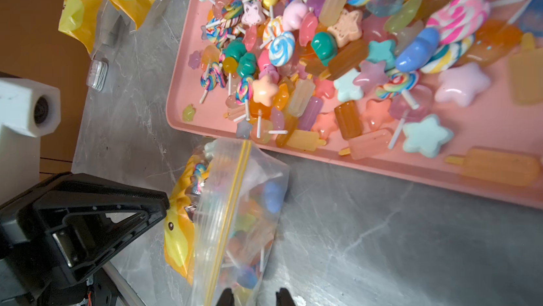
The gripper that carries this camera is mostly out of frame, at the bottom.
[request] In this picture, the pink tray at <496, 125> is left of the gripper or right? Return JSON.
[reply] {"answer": "right"}
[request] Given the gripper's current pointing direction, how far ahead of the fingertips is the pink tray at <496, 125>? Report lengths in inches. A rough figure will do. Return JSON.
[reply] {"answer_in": 2}
